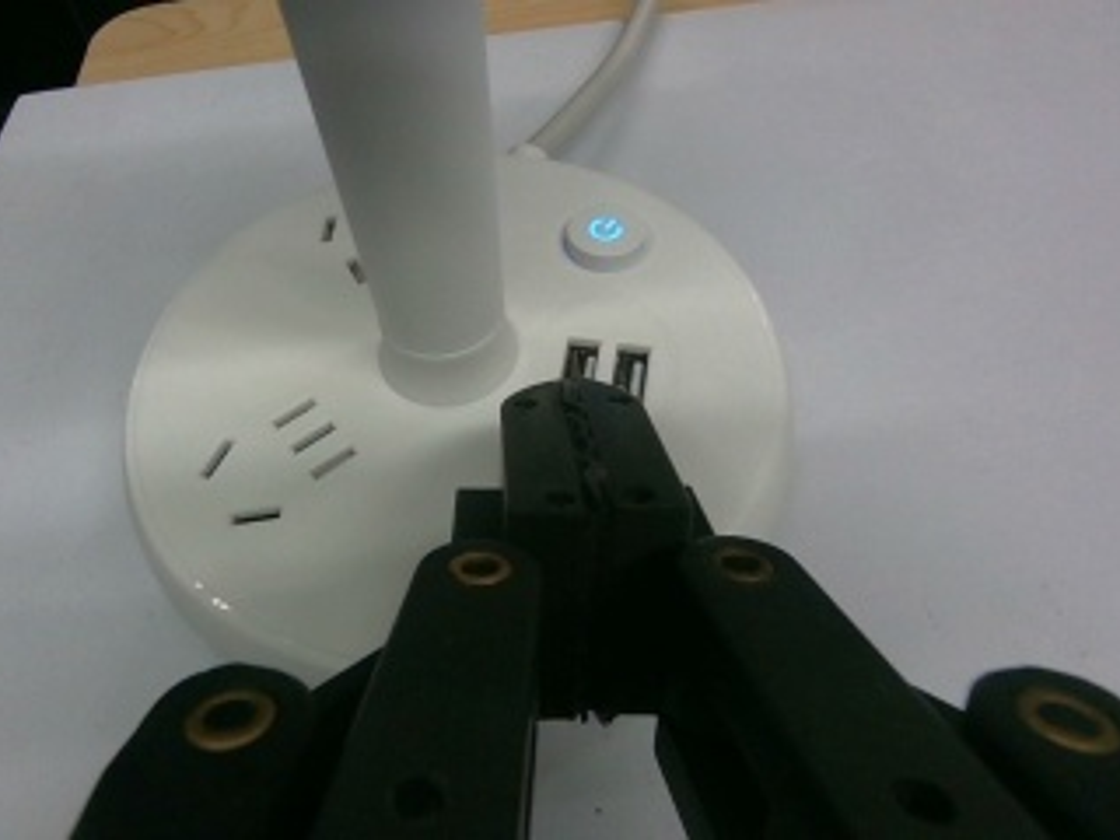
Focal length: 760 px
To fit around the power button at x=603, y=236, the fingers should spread 15 mm.
